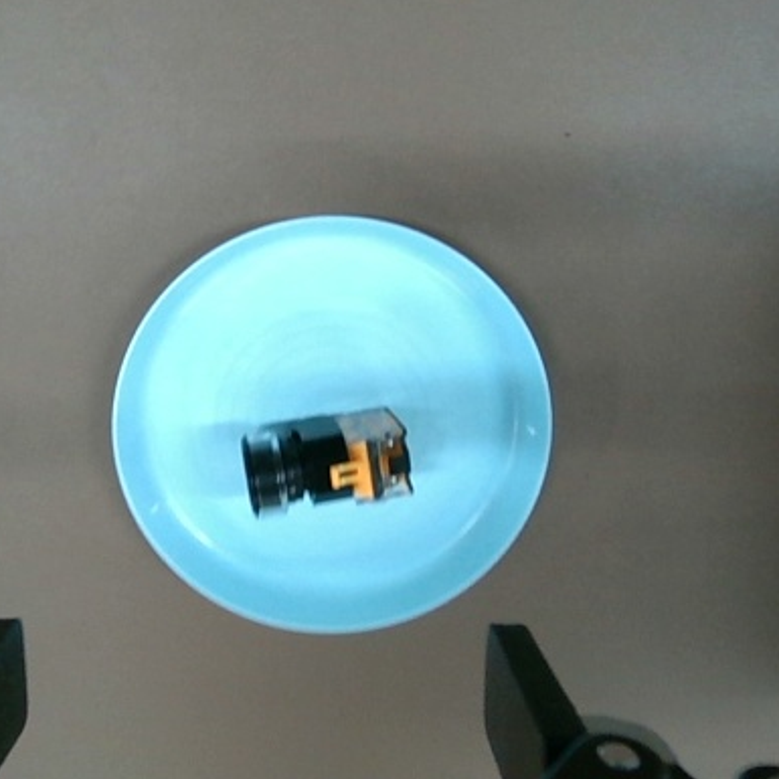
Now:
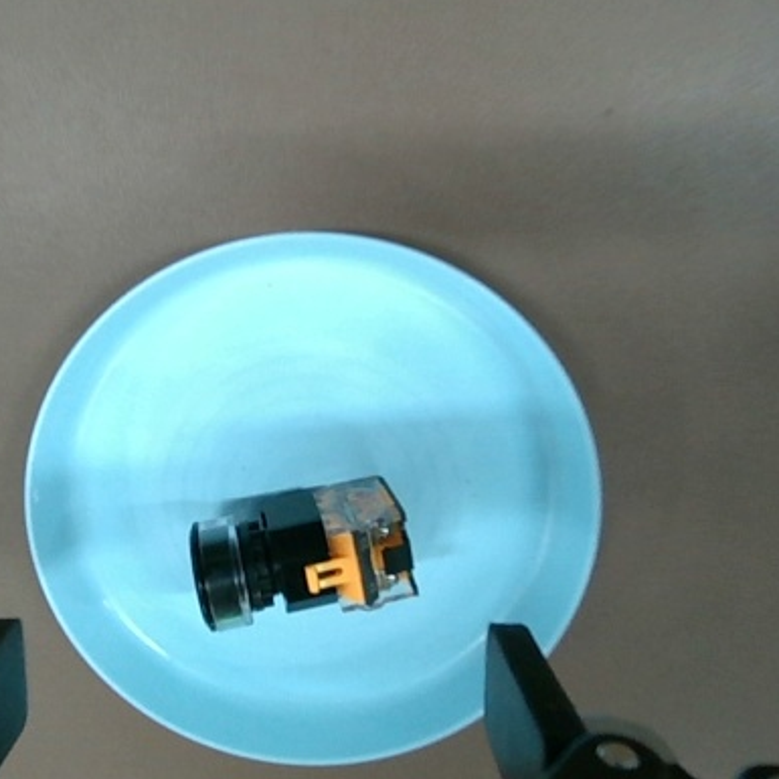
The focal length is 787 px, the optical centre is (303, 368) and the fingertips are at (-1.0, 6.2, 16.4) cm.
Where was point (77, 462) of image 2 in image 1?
[150, 391]
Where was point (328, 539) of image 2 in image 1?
[348, 447]
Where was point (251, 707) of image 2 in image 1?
[279, 585]
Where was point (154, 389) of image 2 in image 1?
[213, 335]
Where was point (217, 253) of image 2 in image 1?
[269, 230]
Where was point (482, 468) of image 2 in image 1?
[463, 404]
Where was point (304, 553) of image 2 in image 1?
[329, 457]
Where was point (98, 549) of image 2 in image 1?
[162, 460]
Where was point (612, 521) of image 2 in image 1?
[559, 448]
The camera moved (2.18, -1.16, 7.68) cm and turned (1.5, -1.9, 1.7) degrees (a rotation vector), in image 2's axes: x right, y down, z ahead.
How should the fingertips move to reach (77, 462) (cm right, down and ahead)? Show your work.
Match in image 1: (150, 391)
Lens distortion: small
With the camera's turn undone = (150, 391) rotated by (-1.5, 1.9, -1.7) degrees = (178, 416)
Disparity in x = 178 - 77 = 101 px
Pixels from centre = 178 - 303 = -125 px
Depth = (focal length * move right - pixels from centre * move ahead) / disparity = (787 * 2.18 - (-125) * 7.68) / 101 = (1715.66 - (-960)) / 101 = 2675.66 / 101 = 26.5 cm
Right of the camera = (x - centre x) * depth / focal length = (77 - 303) * 26.5 / 787 = -7.6 cm
Down from the camera = (y - centre y) * depth / focal length = (462 - 368) * 26.5 / 787 = 3.2 cm
Offset = (right, down, depth) - fingertips = (-7.6, 3.2, 26.5) - (-1.0, 6.2, 16.4) = (-6.6, -3.0, 10.1) cm
Between the fingers? no
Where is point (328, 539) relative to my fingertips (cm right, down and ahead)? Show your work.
Match in image 1: (348, 447)
Lens distortion: small
With the camera's turn undone = (348, 447) rotated by (-1.5, 1.9, -1.7) degrees = (377, 466)
Disparity in y = 466 - 539 = -73 px
Pixels from centre = 466 - 368 = 98 px
Depth = (focal length * move down - pixels from centre * move ahead) / disparity = (787 * (-1.16) - 98 * 7.68) / (-73) = (-912.92 - 752.64) / (-73) = -1665.56 / (-73) = 22.8 cm
Right of the camera = (x - centre x) * depth / focal length = (328 - 303) * 22.8 / 787 = 0.7 cm
Down from the camera = (y - centre y) * depth / focal length = (539 - 368) * 22.8 / 787 = 5.0 cm
Offset = (right, down, depth) - fingertips = (0.7, 5.0, 22.8) - (-1.0, 6.2, 16.4) = (1.7, -1.2, 6.4) cm
Between the fingers? no
